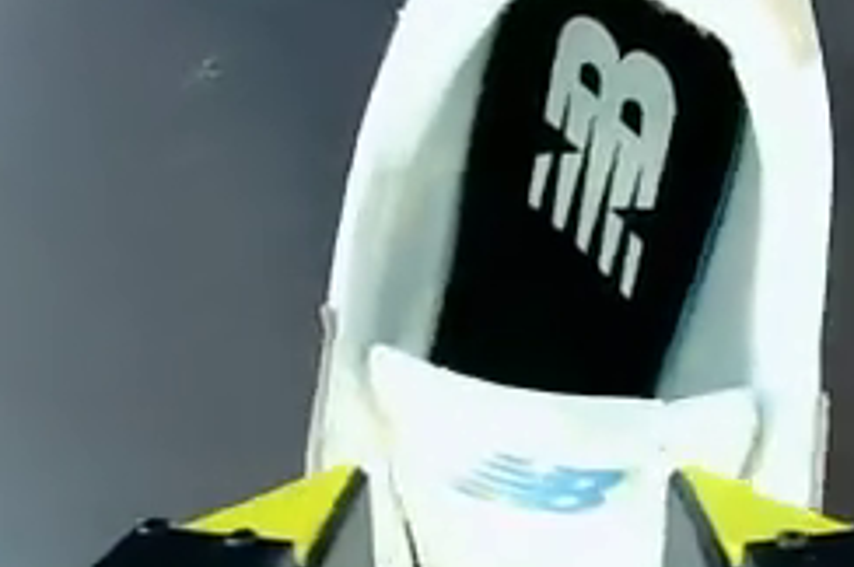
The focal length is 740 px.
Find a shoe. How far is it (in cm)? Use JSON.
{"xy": [586, 204], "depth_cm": 16.7}
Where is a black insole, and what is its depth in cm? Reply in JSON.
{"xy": [610, 117], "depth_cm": 16.2}
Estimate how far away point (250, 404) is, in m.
0.235
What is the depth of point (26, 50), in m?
0.232
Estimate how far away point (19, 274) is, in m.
0.246
